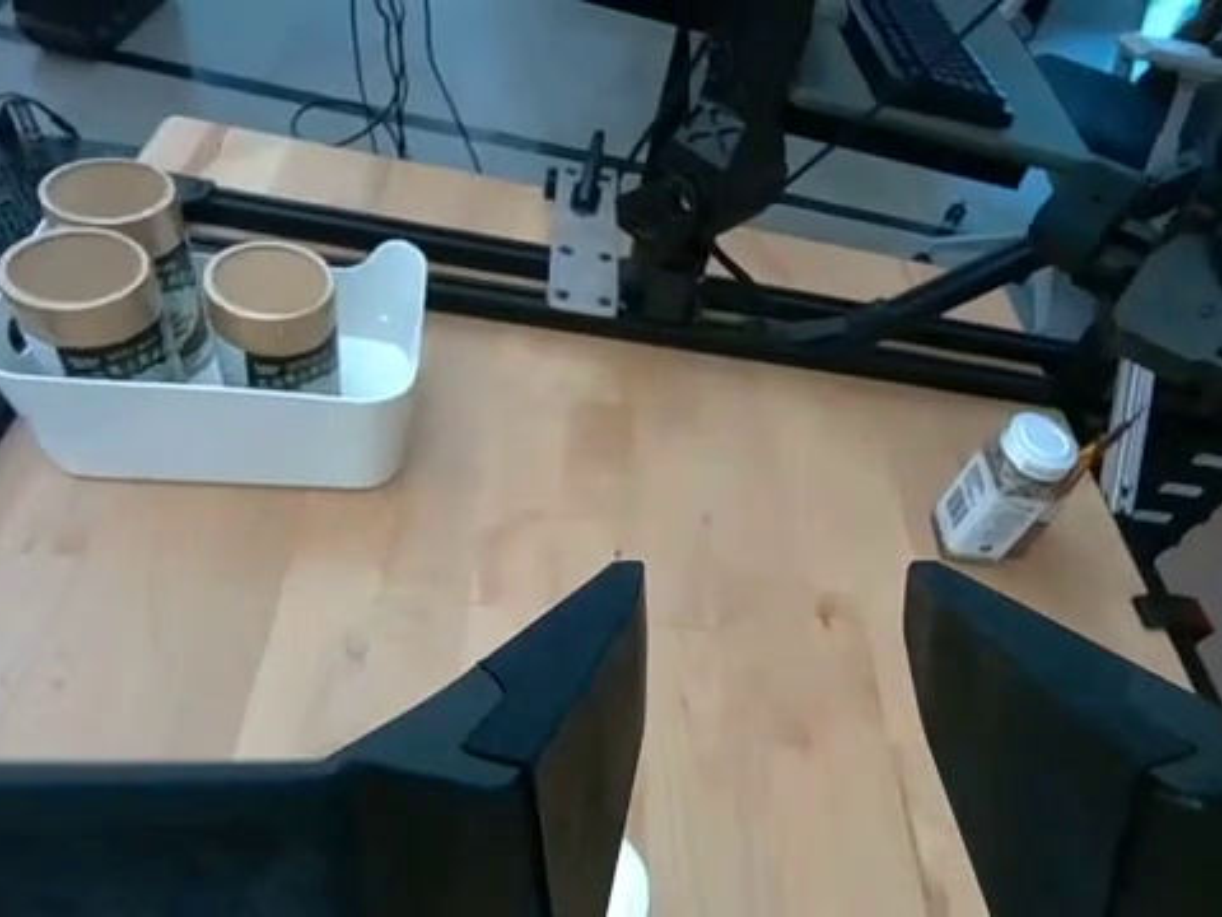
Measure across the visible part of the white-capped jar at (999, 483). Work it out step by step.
Physical span ≈ 5.5 cm
Edges: (973, 457), (1036, 520)
Span in the image = sqrt((1036 - 973)^2 + (520 - 457)^2) = 89 px
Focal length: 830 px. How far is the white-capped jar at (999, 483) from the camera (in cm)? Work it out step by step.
Distance from the camera = focal length * physical span / span in the image = 830 * 5.5 / 89 = 51.3 cm
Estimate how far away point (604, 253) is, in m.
0.636
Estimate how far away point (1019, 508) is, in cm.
51.3
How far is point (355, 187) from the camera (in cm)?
64.5
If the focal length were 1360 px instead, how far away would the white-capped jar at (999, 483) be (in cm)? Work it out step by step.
Distance from the camera = focal length * physical span / span in the image = 1360 * 5.5 / 89 = 84.0 cm
